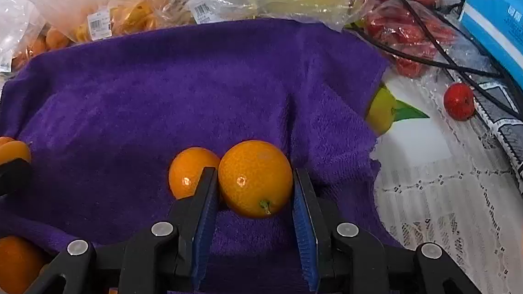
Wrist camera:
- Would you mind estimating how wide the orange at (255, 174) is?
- It's about 29 millimeters across.
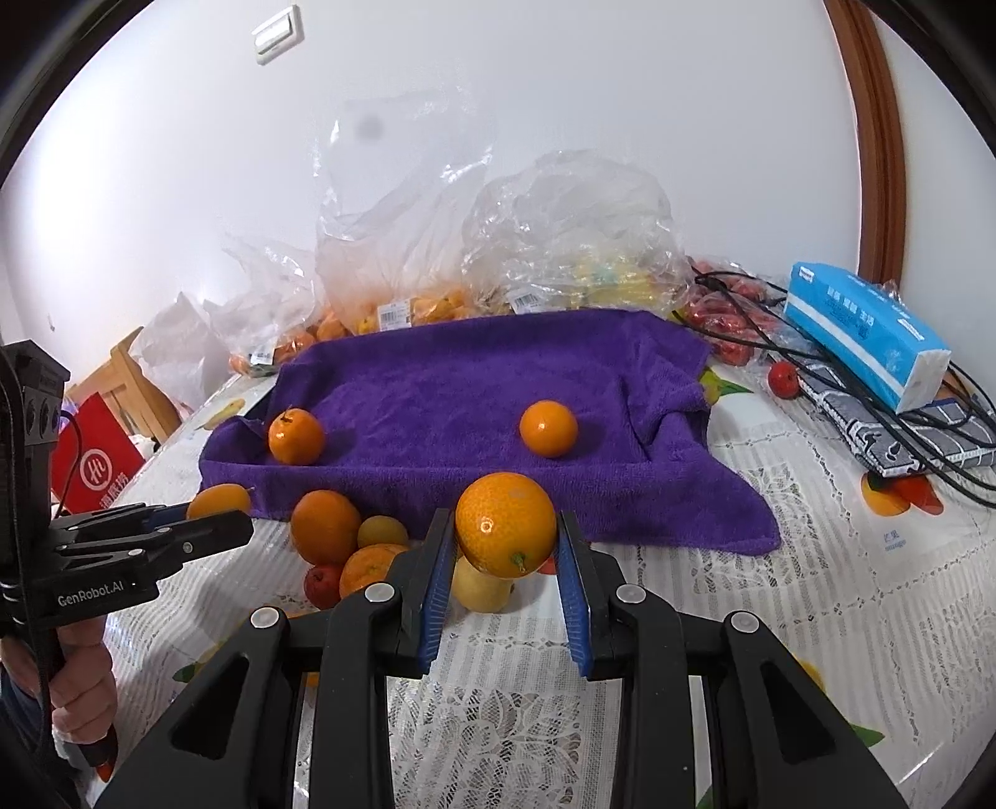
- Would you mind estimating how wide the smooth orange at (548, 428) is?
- It's about 33 millimeters across.
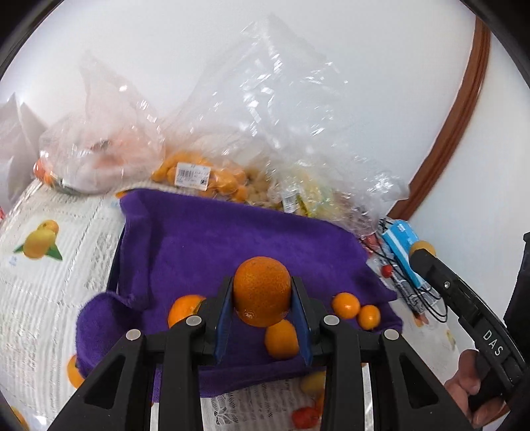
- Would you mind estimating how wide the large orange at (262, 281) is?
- It's about 31 millimeters across.
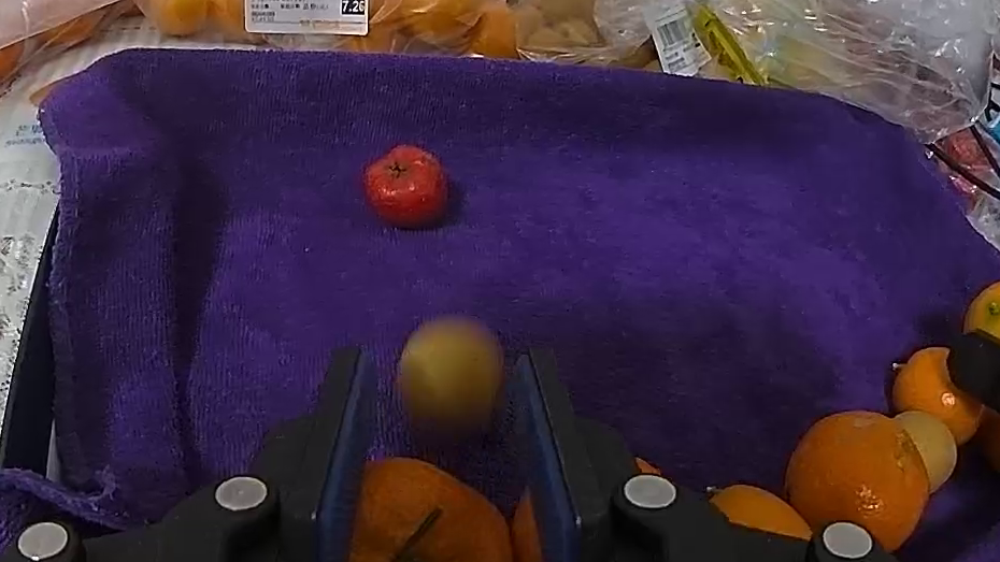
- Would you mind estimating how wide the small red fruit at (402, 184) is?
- It's about 25 millimeters across.
